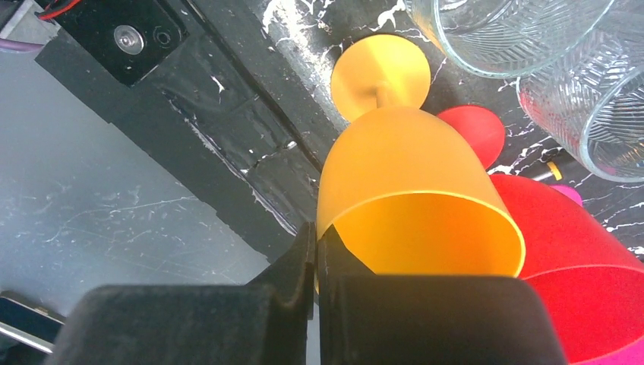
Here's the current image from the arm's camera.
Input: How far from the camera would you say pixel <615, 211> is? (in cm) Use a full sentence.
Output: The estimated depth of pixel <615, 211> from the camera is 32.1 centimeters.
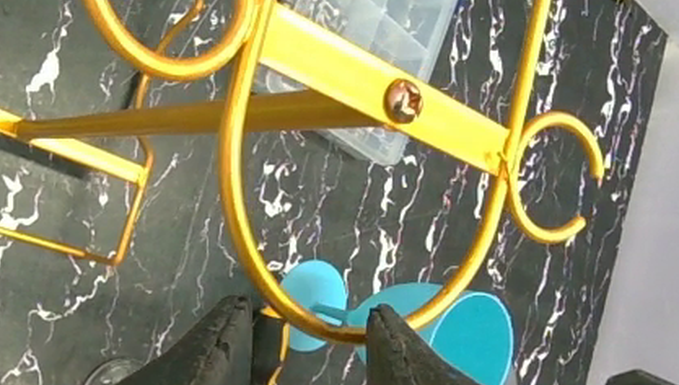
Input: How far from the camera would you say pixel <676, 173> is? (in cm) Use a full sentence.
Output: The estimated depth of pixel <676, 173> from the camera is 89.7 centimeters.
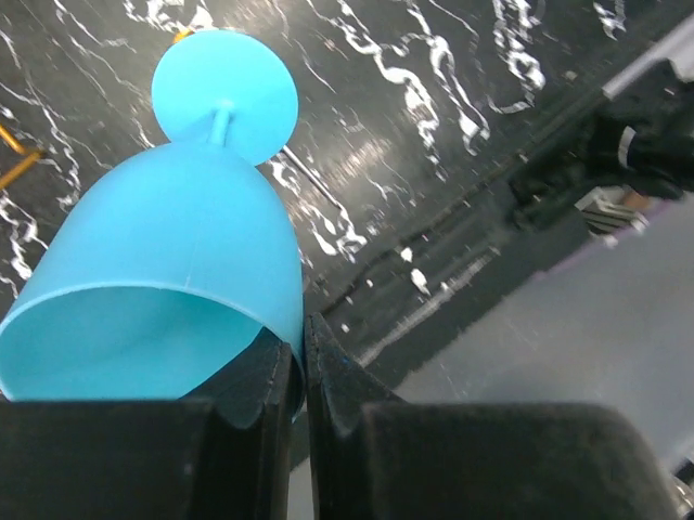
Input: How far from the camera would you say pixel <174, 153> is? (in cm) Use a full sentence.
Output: The estimated depth of pixel <174, 153> from the camera is 13.5 centimeters.
